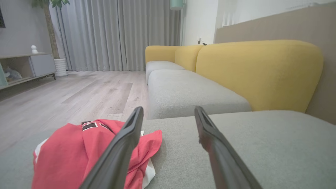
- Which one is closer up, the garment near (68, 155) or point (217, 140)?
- Point (217, 140).
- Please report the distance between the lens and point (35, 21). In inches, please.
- Depth: 86.1 inches.
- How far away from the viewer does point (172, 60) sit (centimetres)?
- The camera is 276.0 centimetres from point (172, 60).
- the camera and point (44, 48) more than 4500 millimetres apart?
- No
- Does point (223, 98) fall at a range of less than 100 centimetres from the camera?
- Yes
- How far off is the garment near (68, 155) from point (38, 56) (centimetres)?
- Around 265.6 centimetres, point to point.
